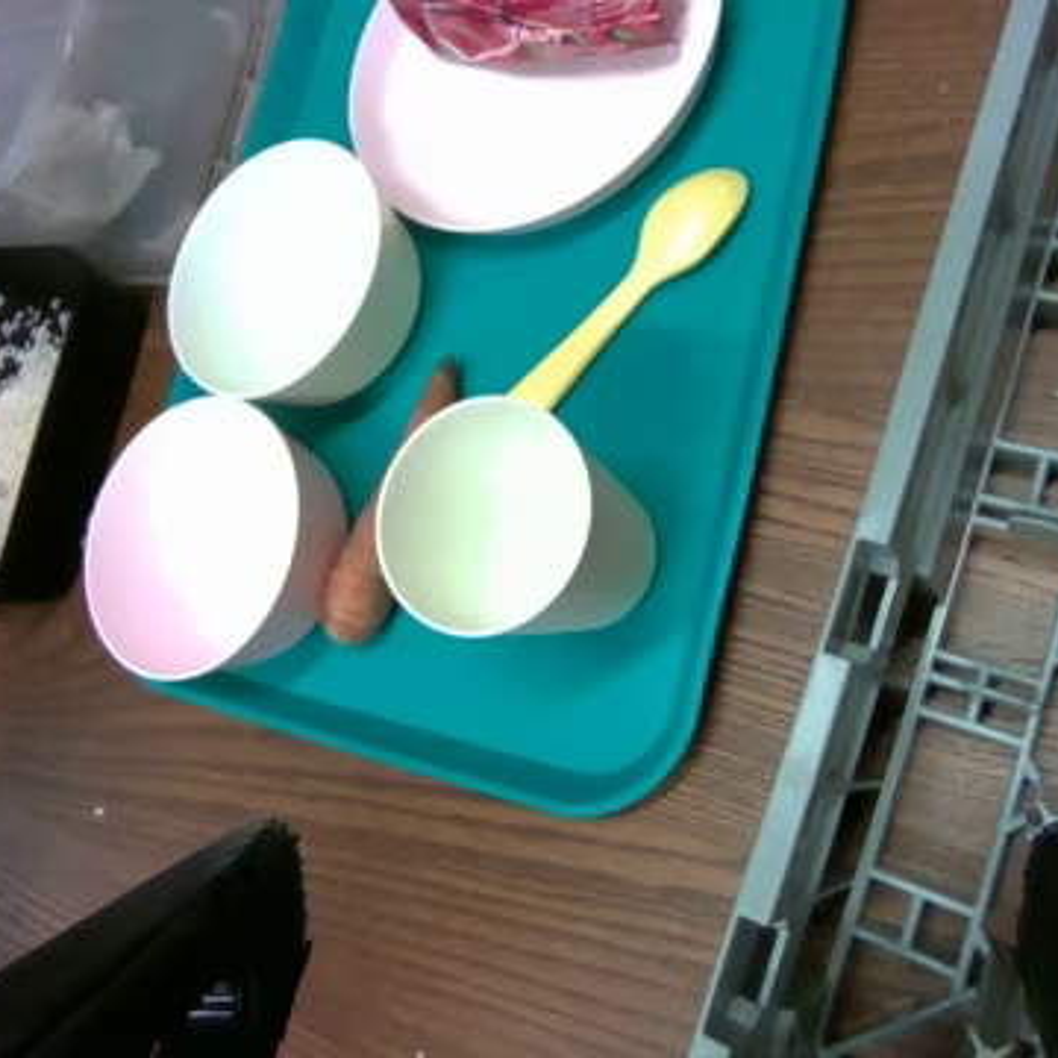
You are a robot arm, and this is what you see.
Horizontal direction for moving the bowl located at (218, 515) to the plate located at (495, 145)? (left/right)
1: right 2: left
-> 1
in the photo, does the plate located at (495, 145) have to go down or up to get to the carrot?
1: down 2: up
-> 1
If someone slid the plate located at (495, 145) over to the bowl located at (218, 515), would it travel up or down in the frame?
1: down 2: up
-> 1
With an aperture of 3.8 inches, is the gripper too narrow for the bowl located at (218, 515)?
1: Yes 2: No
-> 1
